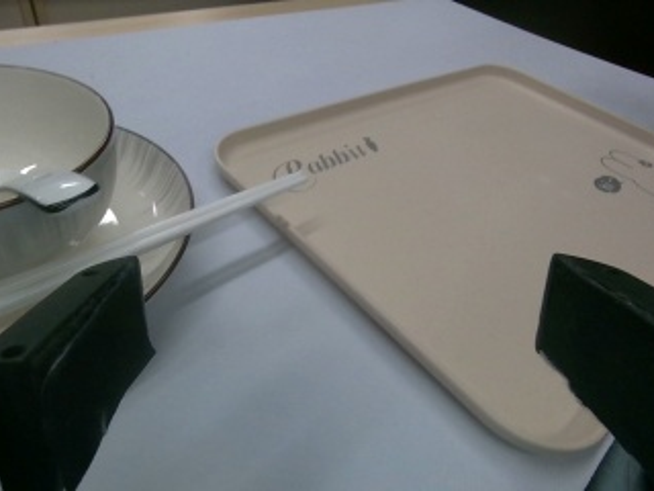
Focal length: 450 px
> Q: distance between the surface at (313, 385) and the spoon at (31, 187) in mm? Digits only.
132
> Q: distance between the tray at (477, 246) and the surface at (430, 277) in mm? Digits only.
48
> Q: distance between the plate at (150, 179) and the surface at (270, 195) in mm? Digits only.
70
